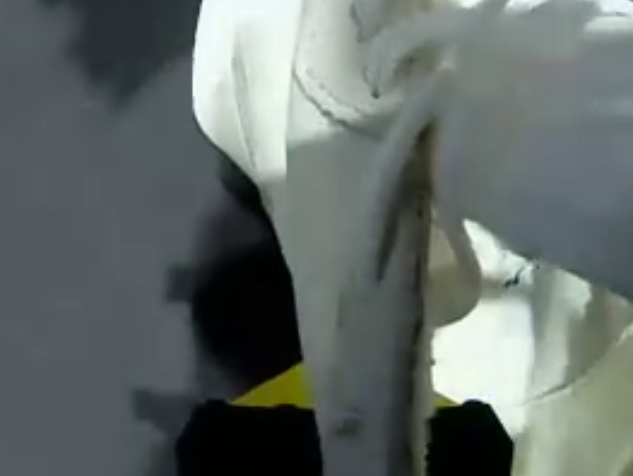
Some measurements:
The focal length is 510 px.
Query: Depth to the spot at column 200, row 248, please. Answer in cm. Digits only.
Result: 21.4
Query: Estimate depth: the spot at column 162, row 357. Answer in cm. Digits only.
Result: 21.5
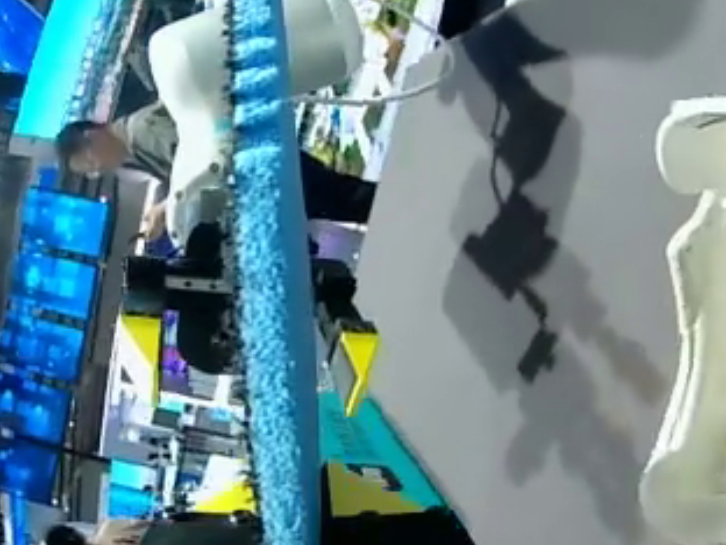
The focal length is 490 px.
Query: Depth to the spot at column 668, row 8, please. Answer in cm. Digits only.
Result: 31.3
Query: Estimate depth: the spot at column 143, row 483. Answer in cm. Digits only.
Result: 513.2
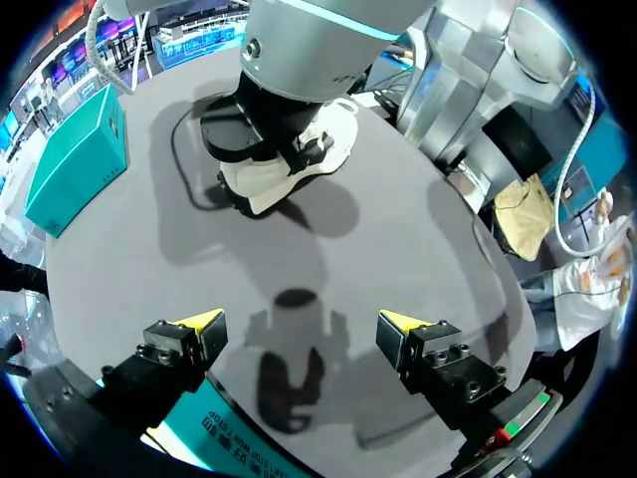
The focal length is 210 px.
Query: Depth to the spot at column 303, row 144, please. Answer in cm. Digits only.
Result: 23.3
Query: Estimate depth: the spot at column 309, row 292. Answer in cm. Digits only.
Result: 28.5
